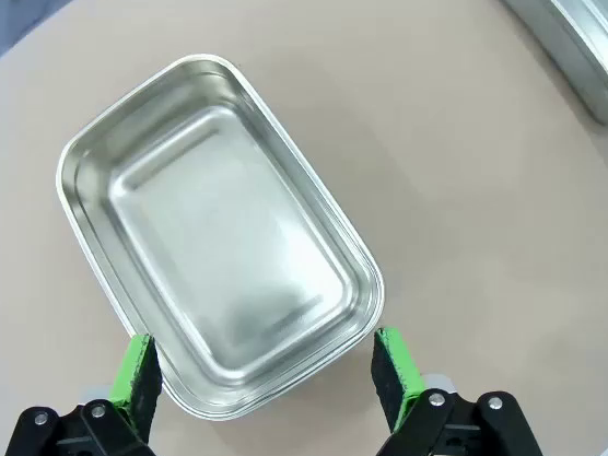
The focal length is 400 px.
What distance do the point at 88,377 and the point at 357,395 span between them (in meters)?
0.191

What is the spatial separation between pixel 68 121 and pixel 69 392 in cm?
20.9

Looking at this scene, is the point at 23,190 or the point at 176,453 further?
the point at 23,190

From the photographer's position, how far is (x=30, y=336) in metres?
0.247

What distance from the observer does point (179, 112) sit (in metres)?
0.260

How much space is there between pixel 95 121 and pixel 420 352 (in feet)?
0.823

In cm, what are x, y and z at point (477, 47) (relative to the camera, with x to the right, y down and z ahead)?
(13.8, -14.2, 27.1)

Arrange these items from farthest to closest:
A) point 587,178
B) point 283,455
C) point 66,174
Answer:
point 587,178, point 283,455, point 66,174

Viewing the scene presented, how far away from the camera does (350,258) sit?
0.243m

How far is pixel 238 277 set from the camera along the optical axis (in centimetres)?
25.1

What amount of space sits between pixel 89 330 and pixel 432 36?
1.104 feet

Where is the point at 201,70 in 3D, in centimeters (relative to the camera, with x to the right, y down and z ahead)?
(-6.3, -9.8, 22.8)

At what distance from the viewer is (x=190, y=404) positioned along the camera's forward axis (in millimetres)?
202

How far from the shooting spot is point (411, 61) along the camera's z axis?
10.58 inches

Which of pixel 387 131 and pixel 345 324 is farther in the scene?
pixel 387 131

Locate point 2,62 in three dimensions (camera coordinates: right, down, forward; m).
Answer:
(-0.286, -0.160, 0.277)

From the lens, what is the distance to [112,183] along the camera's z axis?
0.853 ft

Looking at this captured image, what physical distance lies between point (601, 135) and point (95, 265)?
387mm

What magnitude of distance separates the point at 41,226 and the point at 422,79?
12.07 inches

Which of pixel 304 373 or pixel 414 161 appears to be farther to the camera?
pixel 414 161

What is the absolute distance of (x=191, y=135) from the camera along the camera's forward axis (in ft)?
0.863

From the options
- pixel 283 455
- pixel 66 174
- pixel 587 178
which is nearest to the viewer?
pixel 66 174

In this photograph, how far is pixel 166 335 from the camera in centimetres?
24.5
